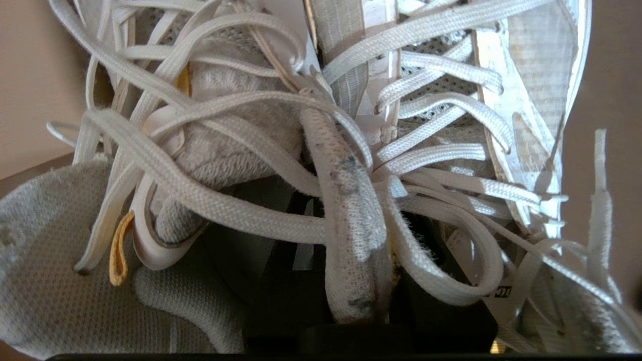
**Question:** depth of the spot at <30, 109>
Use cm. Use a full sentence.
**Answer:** The z-distance from the camera to the spot at <30, 109> is 24.2 centimetres.

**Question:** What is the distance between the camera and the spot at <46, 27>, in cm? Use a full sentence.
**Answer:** Measured from the camera, the spot at <46, 27> is 23.4 centimetres away.

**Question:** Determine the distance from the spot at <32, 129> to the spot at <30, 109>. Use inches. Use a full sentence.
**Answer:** The vector from the spot at <32, 129> to the spot at <30, 109> has a length of 0.6 inches.

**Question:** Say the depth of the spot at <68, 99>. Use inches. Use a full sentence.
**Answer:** The estimated depth of the spot at <68, 99> from the camera is 9.5 inches.

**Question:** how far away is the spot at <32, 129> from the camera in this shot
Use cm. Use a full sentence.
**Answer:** The depth of the spot at <32, 129> is 24.4 centimetres.

